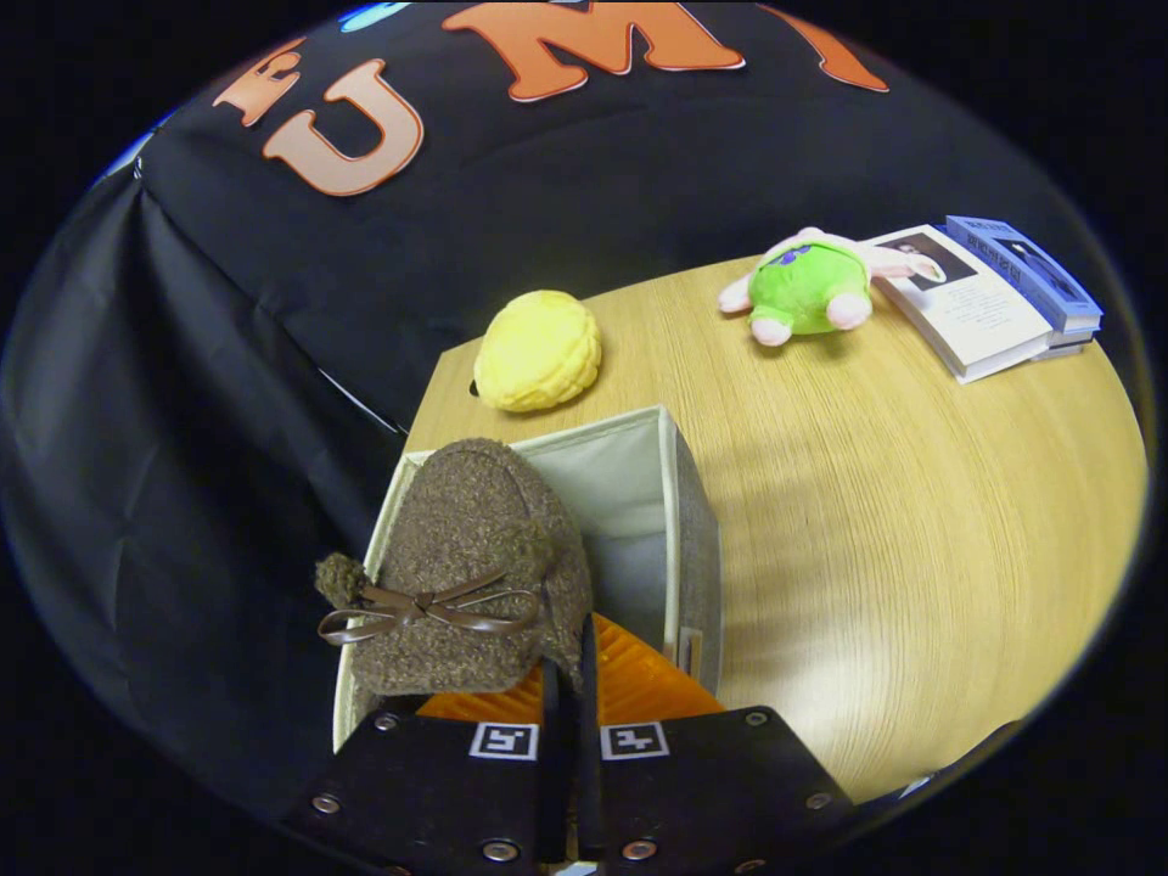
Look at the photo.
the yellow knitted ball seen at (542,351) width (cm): 14.0
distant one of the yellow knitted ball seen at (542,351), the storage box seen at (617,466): yellow knitted ball
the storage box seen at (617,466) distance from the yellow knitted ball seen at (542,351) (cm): 23.9
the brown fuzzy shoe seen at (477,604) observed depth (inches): 4.7
